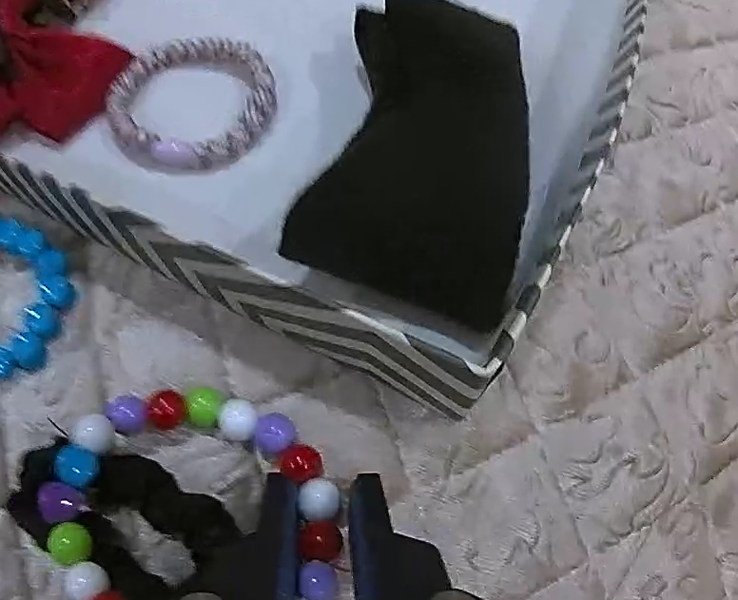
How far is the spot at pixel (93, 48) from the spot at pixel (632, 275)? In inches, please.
7.6
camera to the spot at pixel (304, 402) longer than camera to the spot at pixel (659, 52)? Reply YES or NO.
NO.
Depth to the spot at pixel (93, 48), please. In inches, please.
7.1
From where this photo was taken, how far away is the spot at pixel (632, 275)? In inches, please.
6.2
